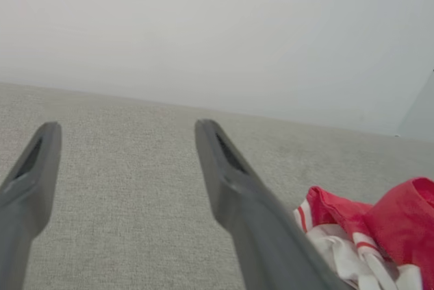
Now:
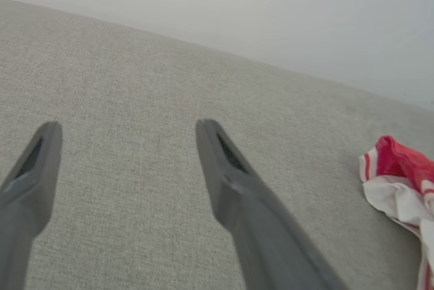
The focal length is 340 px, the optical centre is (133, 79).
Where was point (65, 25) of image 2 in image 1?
out of view
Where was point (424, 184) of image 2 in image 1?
[355, 236]
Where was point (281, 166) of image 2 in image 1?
[221, 235]
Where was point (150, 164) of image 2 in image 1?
[84, 265]
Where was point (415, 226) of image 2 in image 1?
[355, 282]
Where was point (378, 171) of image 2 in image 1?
[314, 222]
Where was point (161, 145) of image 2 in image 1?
[95, 237]
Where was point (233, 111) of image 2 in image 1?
[169, 178]
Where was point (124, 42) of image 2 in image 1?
[55, 114]
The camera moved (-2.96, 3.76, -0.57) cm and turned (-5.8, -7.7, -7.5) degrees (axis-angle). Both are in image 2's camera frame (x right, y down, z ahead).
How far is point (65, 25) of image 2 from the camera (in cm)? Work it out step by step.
Match in image 1: out of view, so can't triangulate
Estimated depth ~ 45.7 cm
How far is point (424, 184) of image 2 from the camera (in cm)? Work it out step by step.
Match in image 1: (355, 236)
Lens distortion: too large to triangulate
Estimated depth ~ 24.0 cm
